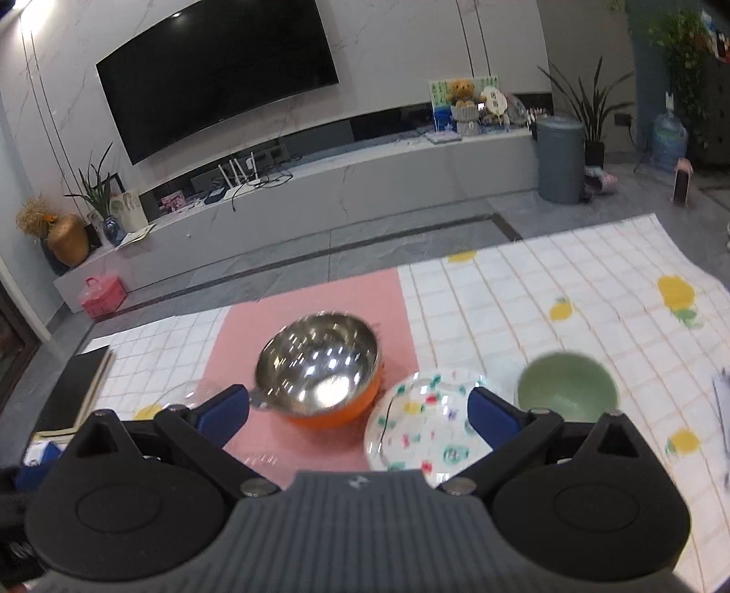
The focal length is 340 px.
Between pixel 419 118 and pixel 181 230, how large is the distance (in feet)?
4.40

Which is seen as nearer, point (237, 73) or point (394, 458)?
point (394, 458)

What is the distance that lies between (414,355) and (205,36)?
1701 mm

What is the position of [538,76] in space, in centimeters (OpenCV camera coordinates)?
(95.9, -125.1, 133.4)

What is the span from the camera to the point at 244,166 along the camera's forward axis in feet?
5.17

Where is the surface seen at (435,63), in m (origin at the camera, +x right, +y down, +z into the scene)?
(0.371, -1.206, 1.334)

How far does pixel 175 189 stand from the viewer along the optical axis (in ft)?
5.48

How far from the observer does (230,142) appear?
1.54 m

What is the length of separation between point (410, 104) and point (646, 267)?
1.47 meters

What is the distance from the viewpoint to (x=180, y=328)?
0.55 m

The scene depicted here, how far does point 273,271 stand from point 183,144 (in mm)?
923

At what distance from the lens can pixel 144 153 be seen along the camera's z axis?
1417 mm

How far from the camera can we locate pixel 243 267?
5.124 feet

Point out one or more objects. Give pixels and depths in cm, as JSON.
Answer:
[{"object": "green bowl", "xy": [566, 387], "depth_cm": 26.8}, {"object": "patterned plate", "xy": [424, 424], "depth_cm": 30.3}, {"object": "steel bowl", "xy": [320, 365], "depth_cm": 34.3}]

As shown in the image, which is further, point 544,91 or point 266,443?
point 544,91

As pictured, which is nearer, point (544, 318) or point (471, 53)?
point (544, 318)

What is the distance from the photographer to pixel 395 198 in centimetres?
153.9

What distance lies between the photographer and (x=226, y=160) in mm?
1592
